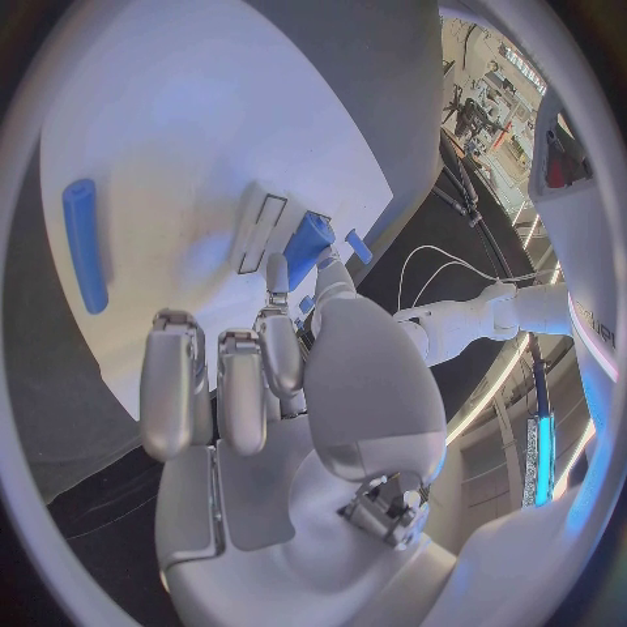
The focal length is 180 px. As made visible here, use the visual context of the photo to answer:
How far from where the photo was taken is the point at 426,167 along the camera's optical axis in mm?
308

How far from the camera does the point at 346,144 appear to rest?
4.79 inches

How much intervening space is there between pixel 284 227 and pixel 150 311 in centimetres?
11.0

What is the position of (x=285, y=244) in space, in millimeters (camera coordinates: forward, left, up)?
(140, 18, 45)

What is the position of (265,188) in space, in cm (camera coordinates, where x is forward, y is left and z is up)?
(9.9, 2.6, 6.3)

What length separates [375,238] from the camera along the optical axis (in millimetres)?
396

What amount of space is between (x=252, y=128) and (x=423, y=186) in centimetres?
53.4

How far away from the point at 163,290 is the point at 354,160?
183mm

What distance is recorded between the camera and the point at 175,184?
0.062 m

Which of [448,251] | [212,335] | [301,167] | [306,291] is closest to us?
[301,167]

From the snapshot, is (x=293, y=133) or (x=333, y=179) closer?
(x=293, y=133)

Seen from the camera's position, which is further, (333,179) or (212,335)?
(212,335)

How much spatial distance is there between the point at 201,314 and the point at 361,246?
0.681ft

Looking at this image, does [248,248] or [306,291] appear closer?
[248,248]

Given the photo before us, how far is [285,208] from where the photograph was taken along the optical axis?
115mm

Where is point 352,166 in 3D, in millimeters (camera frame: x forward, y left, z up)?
(147, -44, 115)

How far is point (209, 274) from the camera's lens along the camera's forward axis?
12.1cm

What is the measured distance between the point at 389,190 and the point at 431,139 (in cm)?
13.9

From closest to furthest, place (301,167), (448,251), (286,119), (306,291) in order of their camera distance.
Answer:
(286,119) < (301,167) < (306,291) < (448,251)

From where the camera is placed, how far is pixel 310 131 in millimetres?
93

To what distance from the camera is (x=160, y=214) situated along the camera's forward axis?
65mm

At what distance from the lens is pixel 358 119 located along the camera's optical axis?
0.109 metres

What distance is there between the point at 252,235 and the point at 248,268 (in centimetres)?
2.6
